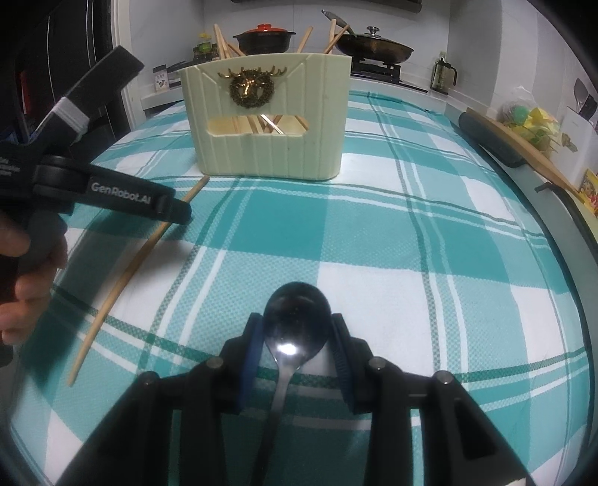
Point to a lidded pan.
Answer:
[374, 47]

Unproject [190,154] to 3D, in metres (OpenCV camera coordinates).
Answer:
(-0.144, -0.145, 0.271)

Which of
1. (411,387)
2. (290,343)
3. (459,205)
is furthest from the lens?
(459,205)

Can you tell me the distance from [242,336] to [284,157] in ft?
0.546

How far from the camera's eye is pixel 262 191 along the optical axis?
7.98 inches

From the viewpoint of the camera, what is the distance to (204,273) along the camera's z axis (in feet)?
0.484

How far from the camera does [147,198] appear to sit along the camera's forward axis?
0.106 meters

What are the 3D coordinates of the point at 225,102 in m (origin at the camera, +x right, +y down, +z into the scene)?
(-0.060, -0.137, 0.161)

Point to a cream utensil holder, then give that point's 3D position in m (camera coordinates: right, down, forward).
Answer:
(269, 157), at (-0.024, -0.096, 0.202)

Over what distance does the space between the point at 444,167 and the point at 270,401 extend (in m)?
0.341

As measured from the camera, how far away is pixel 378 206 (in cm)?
19.3

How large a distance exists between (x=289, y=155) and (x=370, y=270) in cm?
12.7

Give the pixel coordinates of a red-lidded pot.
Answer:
[262, 37]

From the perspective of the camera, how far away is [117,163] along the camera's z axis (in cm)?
29.0

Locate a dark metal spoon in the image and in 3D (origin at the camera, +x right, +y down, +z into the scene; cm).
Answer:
[295, 303], at (0.0, 2.1, 10.6)

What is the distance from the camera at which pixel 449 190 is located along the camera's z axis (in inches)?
8.60

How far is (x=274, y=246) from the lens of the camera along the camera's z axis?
163mm

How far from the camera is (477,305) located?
0.416 ft

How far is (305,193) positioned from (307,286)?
0.377 ft

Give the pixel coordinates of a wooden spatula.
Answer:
[523, 150]

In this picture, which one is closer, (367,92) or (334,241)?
(334,241)

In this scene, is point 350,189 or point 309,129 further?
point 350,189
